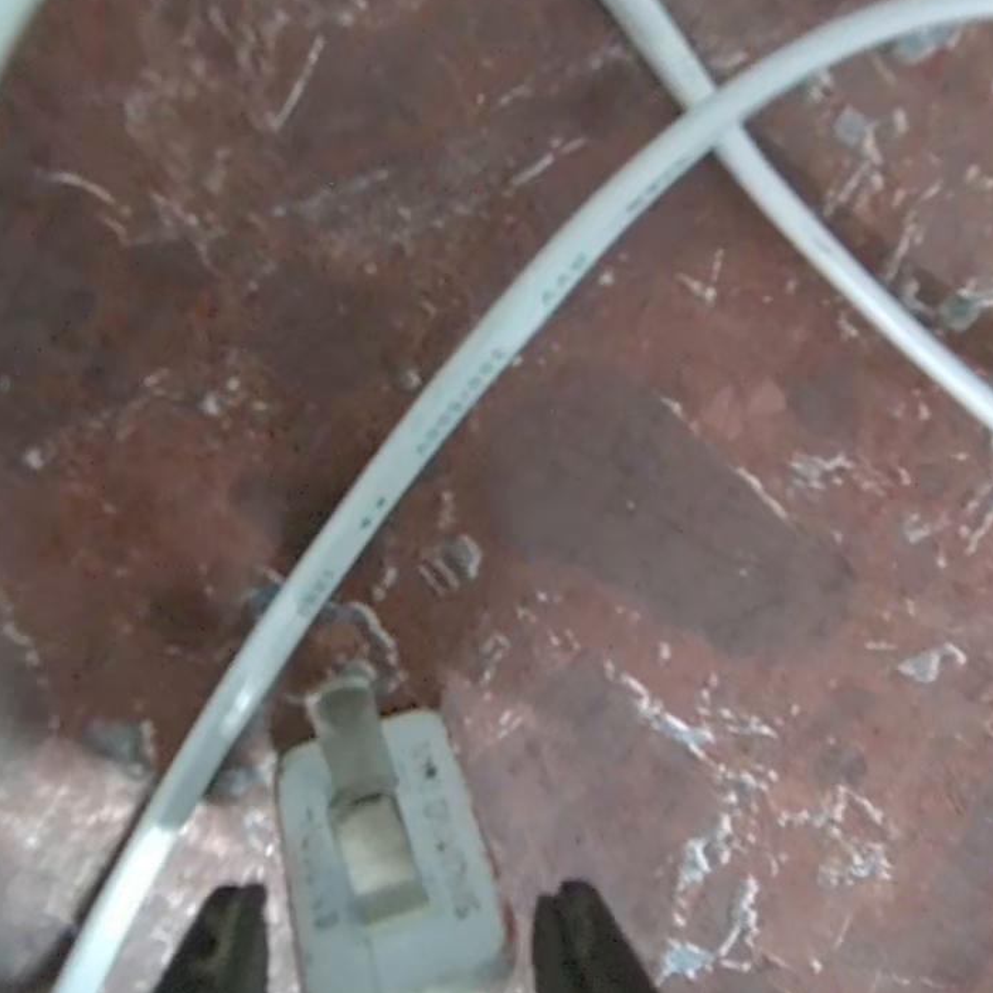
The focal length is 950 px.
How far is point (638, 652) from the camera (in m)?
0.11
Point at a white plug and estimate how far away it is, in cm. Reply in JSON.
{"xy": [422, 932], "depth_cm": 8.2}
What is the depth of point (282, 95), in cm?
8.7
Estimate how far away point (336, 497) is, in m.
0.10
